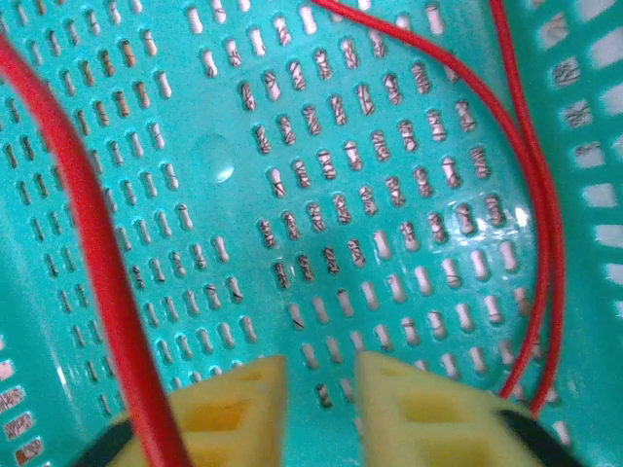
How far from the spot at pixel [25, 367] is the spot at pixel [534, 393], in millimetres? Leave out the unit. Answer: 183
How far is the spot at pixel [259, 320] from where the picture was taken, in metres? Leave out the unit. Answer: 0.136
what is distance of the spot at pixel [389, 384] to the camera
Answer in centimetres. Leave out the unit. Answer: 7.4
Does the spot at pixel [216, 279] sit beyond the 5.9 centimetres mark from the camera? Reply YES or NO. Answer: YES
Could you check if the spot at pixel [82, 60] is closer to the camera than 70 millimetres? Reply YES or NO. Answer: NO
